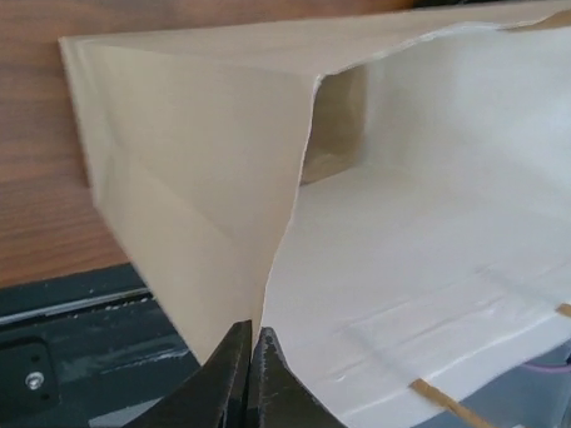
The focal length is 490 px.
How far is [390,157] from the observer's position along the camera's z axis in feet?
1.255

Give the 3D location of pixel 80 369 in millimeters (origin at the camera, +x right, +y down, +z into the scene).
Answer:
(-176, 134, 406)

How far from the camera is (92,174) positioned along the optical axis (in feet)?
1.125

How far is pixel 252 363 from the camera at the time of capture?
0.107 meters

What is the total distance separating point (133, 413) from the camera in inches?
17.48

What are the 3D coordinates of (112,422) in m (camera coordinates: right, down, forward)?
(-0.161, 0.194, 0.437)

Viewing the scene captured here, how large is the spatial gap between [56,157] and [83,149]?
0.74 inches

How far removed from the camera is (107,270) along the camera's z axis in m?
0.391

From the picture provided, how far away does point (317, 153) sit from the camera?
404mm

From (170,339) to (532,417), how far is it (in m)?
0.731

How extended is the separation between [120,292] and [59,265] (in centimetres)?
5.5

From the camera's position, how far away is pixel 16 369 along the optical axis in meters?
0.380

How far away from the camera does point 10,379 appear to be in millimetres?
380

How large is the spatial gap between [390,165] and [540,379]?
2.085 ft

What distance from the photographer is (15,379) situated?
1.252ft

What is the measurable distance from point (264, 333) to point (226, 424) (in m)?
0.053

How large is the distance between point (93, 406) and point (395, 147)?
0.342 metres

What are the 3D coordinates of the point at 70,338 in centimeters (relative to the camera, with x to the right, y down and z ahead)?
(-17.8, 10.3, 39.5)
